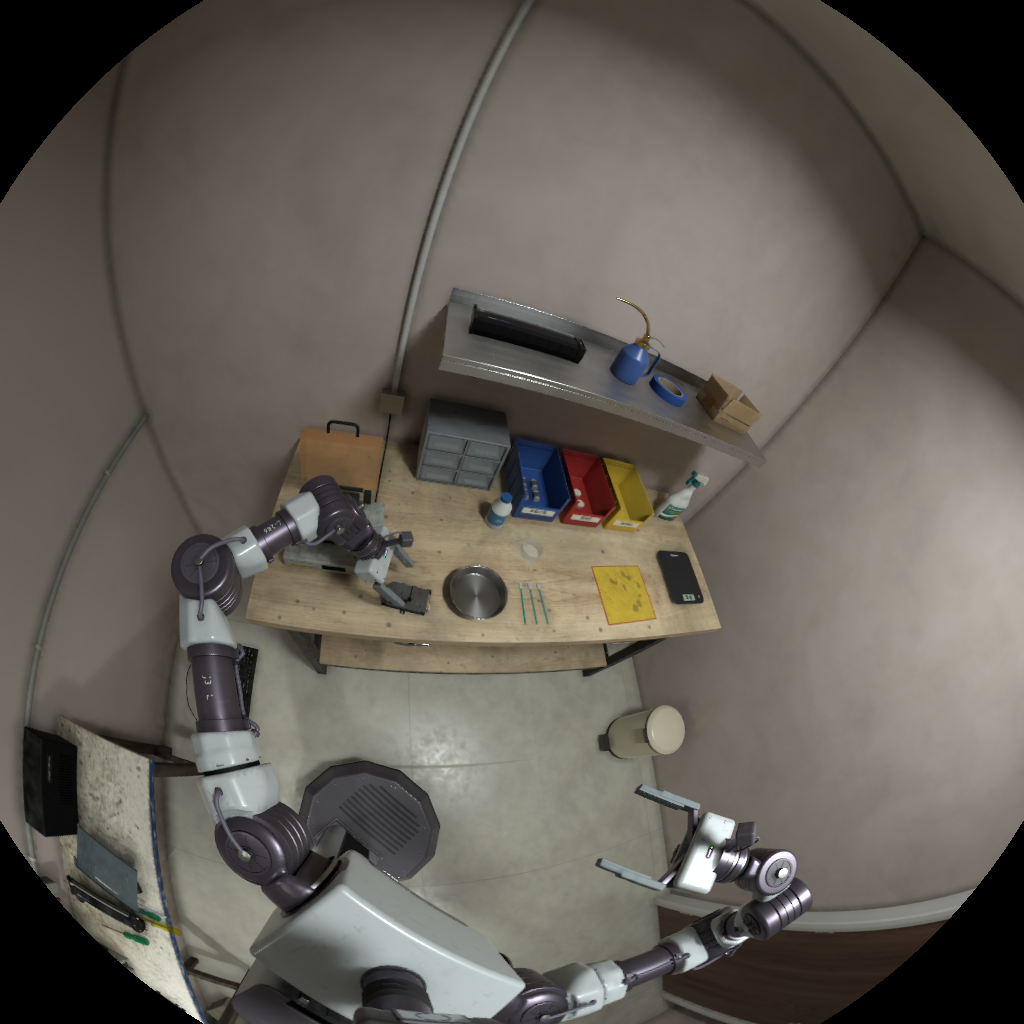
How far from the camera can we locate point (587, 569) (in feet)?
3.588

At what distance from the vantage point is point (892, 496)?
2.399 feet

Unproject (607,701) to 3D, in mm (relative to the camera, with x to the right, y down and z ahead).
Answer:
(528, 1049, 1758)

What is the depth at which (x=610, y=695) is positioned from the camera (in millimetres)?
1786

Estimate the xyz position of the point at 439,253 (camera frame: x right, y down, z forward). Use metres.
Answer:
(-0.169, -0.603, 0.679)

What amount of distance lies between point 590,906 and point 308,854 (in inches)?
70.81

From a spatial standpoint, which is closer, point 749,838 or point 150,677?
point 749,838

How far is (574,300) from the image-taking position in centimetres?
81.1

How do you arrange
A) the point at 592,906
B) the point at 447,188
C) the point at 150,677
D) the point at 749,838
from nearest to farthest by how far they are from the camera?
1. the point at 749,838
2. the point at 447,188
3. the point at 150,677
4. the point at 592,906

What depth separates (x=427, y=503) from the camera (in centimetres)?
103.5

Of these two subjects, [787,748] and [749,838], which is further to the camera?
[787,748]

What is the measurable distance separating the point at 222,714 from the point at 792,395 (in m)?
1.811

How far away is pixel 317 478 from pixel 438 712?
1360mm

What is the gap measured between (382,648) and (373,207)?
147.2cm

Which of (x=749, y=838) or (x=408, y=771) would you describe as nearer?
(x=749, y=838)

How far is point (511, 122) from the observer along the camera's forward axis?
431mm

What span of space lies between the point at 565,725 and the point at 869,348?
218.8cm

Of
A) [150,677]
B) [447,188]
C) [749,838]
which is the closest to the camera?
[749,838]

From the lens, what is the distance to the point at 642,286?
778 millimetres

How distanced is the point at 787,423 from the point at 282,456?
2.013 meters

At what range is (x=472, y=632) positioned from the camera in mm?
847

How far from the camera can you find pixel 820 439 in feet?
3.397

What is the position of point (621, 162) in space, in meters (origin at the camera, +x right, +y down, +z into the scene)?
(0.245, -0.783, 0.508)
